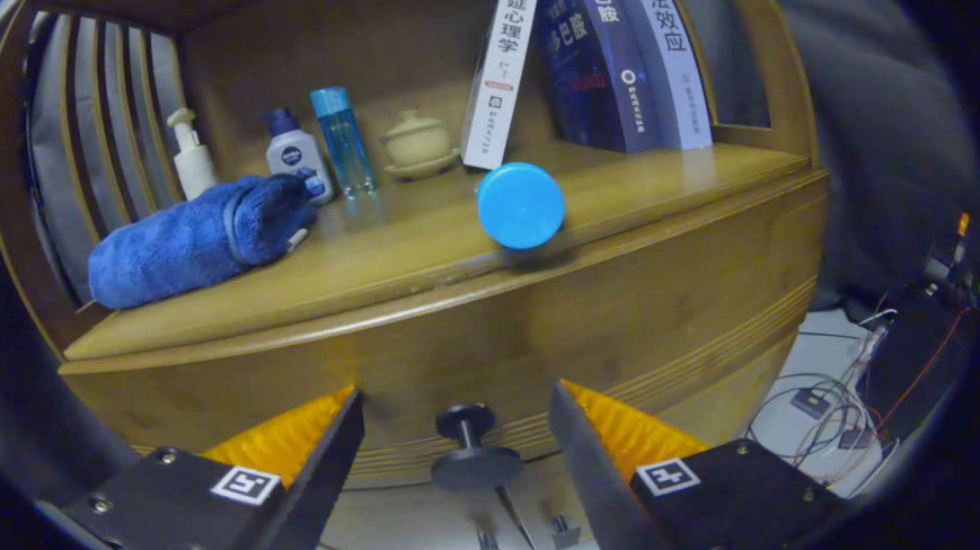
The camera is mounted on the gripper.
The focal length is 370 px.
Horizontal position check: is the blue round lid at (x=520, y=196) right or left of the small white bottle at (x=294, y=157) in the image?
Right

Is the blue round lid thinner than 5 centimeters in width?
Yes

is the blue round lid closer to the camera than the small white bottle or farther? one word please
Closer

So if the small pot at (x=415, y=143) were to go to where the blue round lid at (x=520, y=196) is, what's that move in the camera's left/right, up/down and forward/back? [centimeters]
Right by 6.3 centimeters; down by 10.3 centimeters; back by 22.3 centimeters

